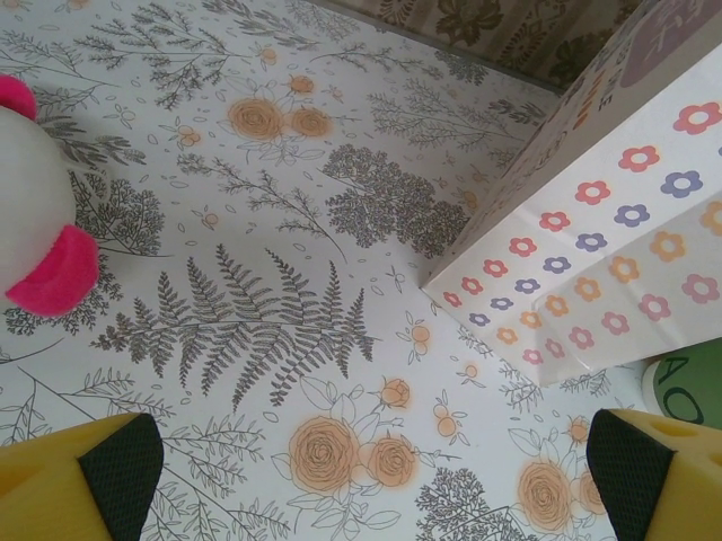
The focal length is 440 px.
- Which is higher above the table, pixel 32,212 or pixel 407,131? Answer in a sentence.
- Pixel 32,212 is higher.
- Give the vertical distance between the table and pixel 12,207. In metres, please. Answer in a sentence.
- Its height is 0.072 m.
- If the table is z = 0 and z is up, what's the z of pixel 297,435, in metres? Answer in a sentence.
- It's 0.000 m up.
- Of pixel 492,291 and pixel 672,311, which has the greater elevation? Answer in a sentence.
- It's pixel 672,311.
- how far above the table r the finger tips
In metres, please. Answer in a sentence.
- I'd estimate 0.167 m.
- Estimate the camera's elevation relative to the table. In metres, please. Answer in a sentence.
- The camera is at 0.261 m.
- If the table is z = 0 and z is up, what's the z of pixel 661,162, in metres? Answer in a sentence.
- Its height is 0.167 m.
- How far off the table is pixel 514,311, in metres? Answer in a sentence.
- It's 0.042 m up.
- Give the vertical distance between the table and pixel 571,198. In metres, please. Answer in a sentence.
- Its height is 0.132 m.
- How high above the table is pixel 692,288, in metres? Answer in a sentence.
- Its height is 0.136 m.
